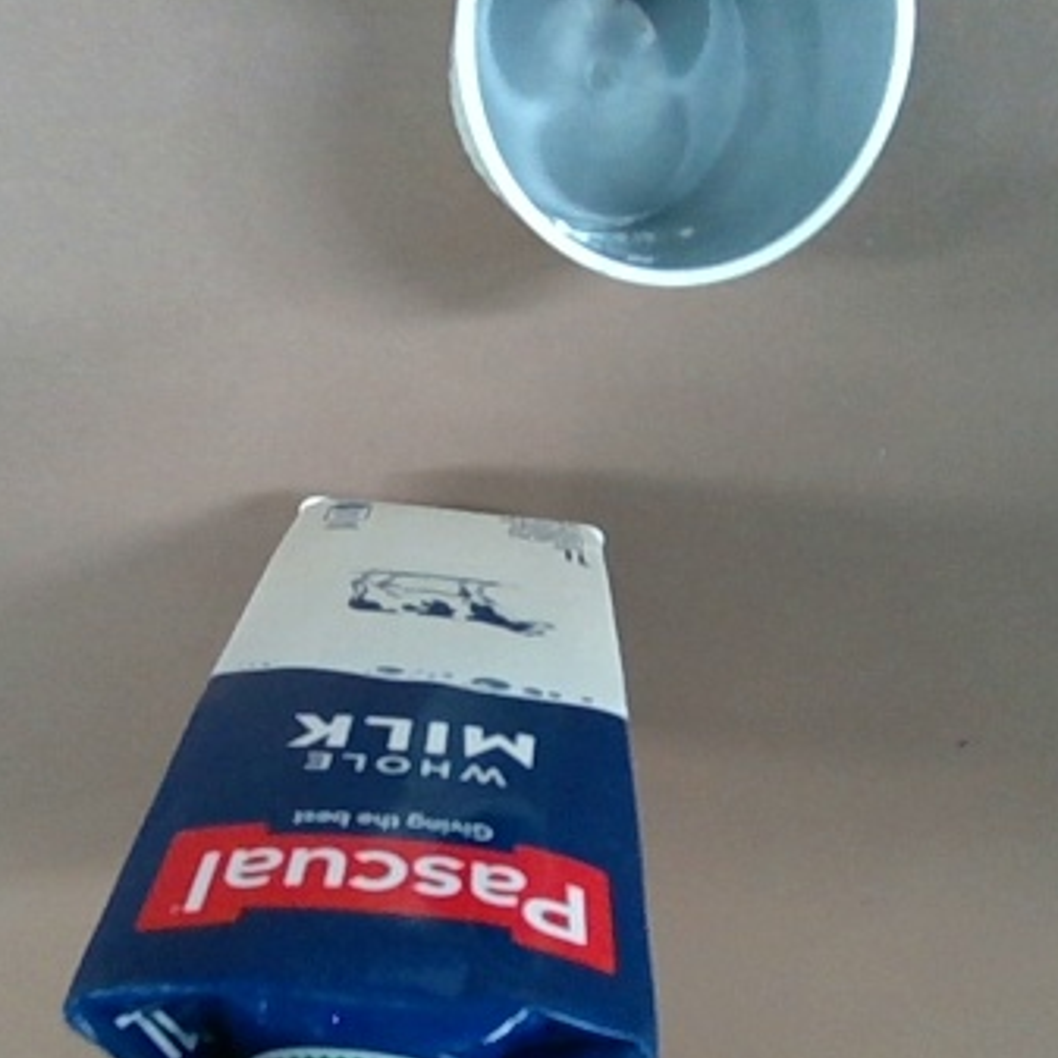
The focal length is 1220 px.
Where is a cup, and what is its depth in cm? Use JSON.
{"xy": [673, 92], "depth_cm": 30.3}
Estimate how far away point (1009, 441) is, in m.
0.344
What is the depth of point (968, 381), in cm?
33.6
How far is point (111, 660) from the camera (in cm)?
36.3
